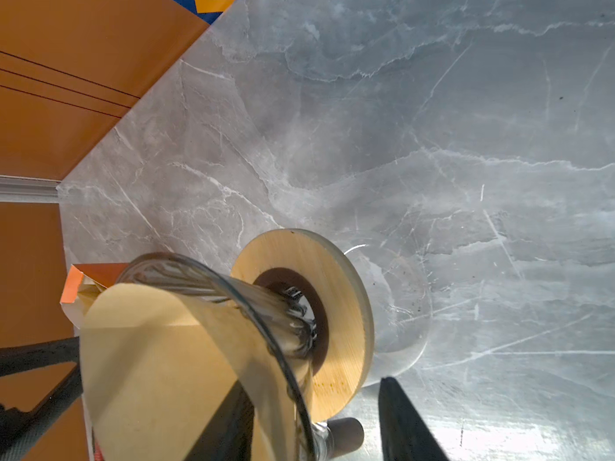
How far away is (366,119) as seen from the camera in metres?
0.27

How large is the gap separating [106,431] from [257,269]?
0.303ft

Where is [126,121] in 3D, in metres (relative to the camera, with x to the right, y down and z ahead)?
(-0.310, -0.175, 0.519)

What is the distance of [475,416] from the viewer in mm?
222

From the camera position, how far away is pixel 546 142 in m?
0.19

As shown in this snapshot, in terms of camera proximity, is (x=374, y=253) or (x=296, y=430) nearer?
(x=296, y=430)

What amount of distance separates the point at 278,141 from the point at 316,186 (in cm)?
7.0

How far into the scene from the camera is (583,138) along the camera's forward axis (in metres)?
0.18

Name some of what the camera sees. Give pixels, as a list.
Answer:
- dripper (260, 306)

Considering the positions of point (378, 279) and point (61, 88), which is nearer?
point (378, 279)

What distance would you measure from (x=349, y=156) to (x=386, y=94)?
0.06m

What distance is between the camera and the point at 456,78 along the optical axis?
0.726ft

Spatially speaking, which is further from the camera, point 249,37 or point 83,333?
point 249,37

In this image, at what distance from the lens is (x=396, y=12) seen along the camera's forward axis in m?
0.25

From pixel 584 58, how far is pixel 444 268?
0.16 metres

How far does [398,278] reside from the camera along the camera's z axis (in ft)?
0.83

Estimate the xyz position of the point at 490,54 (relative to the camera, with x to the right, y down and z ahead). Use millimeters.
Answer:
(134, -121, 208)

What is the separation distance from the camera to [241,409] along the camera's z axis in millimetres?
81
